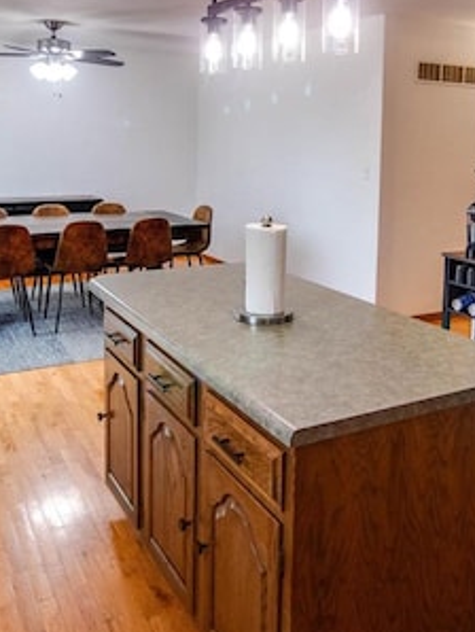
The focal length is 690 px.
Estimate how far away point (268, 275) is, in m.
2.080
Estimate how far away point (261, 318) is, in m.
2.115
